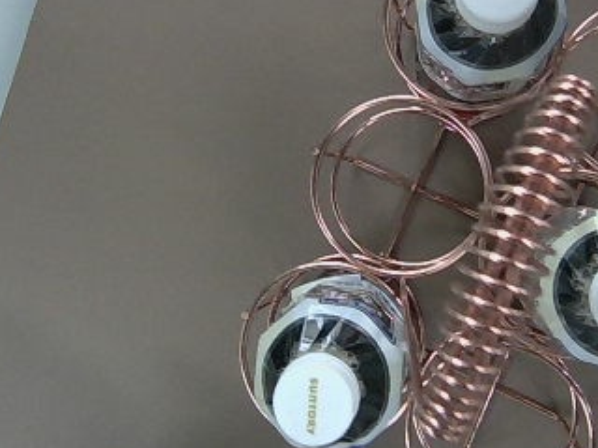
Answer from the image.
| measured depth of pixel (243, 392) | 49 cm |
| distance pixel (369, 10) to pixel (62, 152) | 19 cm |
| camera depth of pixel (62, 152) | 50 cm |
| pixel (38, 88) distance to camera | 50 cm |
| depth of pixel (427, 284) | 47 cm |
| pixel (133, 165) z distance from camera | 50 cm |
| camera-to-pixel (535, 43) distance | 34 cm |
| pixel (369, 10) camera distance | 47 cm |
